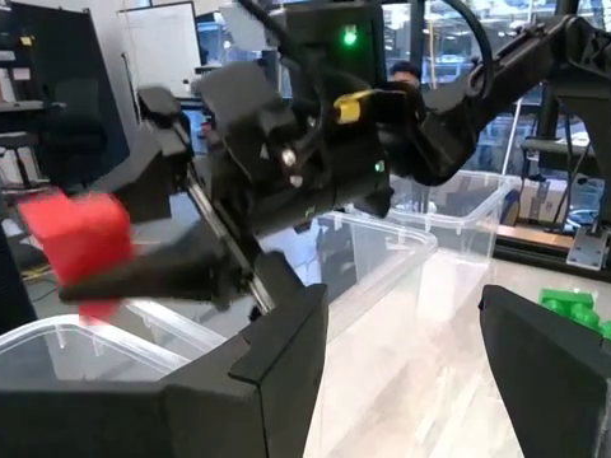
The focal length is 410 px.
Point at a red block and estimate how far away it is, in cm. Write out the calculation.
Position in the image: (80, 227)
Endpoints: (68, 197), (97, 271)
Size in the image = sqrt((97 - 68)^2 + (271 - 197)^2) = 79 px
True size: about 4.0 cm
Distance = focal length * true size / size in the image = 410 * 4.0 / 79 = 20.8 cm
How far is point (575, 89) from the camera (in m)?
0.445
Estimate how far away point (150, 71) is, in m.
4.223
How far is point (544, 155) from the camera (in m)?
1.014
